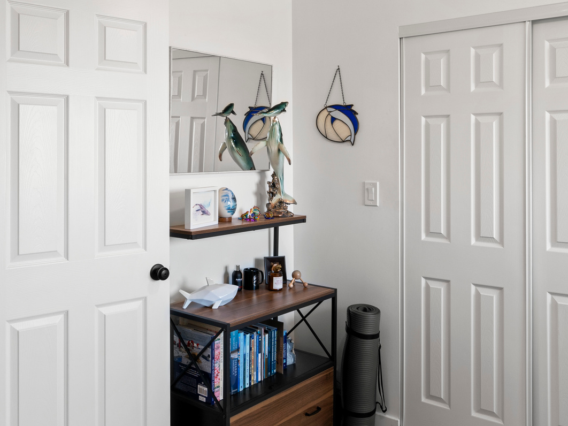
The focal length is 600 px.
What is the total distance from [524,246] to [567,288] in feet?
0.76

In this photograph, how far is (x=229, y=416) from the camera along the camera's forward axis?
2393 millimetres

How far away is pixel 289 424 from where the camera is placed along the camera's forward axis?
272cm

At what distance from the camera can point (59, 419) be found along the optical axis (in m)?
2.16

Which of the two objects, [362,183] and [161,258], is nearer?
[161,258]

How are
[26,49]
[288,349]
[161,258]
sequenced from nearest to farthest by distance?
[26,49] → [161,258] → [288,349]

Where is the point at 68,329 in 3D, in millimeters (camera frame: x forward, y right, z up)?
(2161, -772, -414)

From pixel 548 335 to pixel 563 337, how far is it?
6 centimetres

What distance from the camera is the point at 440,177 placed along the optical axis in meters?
2.84

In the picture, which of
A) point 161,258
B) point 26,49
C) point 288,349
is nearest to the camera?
point 26,49

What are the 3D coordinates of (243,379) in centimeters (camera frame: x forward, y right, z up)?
(263, -18, -71)

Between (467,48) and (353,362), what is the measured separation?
1567 millimetres

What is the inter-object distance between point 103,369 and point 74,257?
1.45 feet

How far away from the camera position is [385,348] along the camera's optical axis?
10.1 feet

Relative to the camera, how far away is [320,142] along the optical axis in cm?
322

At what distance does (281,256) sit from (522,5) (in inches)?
65.1

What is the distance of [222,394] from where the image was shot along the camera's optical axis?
2.43 metres

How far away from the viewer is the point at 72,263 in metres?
2.15

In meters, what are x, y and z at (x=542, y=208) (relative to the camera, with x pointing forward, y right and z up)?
(2.59, 1.10, 0.02)

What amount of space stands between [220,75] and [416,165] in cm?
104

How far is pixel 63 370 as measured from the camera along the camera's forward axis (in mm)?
2159

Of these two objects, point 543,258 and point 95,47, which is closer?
point 95,47
